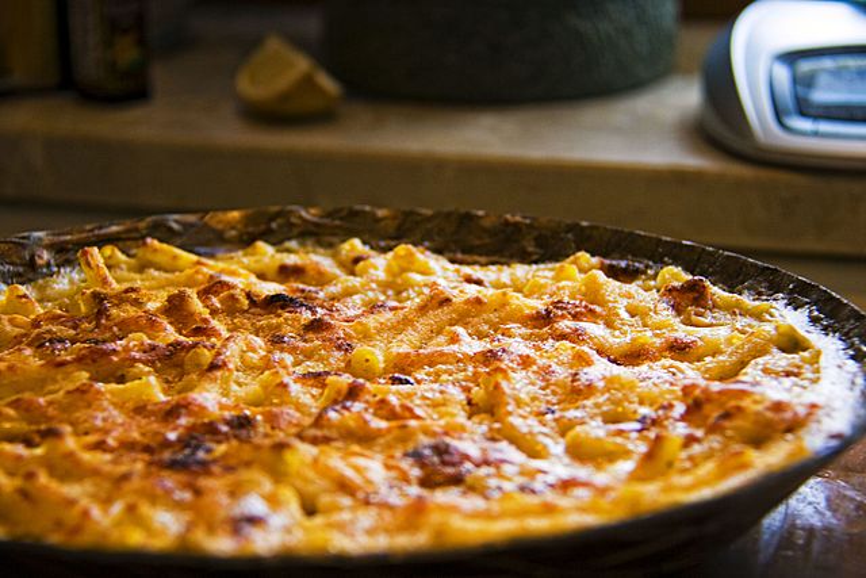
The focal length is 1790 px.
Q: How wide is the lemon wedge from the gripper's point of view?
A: 4.3 centimetres.
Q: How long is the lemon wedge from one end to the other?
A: 6.3 centimetres.
